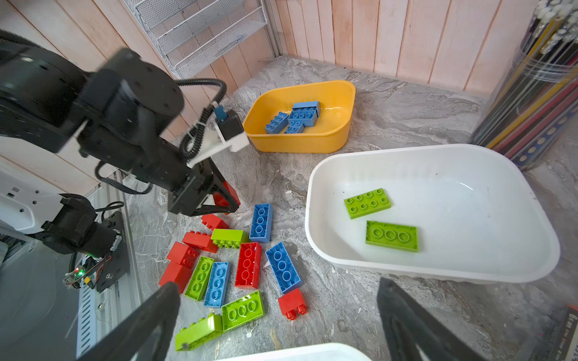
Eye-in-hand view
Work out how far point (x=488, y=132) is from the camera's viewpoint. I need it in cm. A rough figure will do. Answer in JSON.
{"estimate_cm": 29}
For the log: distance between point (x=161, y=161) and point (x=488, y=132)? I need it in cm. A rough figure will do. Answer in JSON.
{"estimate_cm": 45}
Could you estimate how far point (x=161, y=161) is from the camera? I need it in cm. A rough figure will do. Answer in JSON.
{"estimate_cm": 25}
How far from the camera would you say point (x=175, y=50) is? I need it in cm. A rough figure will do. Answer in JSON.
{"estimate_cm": 60}
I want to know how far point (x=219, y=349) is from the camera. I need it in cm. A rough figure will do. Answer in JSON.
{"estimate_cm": 29}
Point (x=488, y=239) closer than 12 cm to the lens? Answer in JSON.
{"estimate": false}
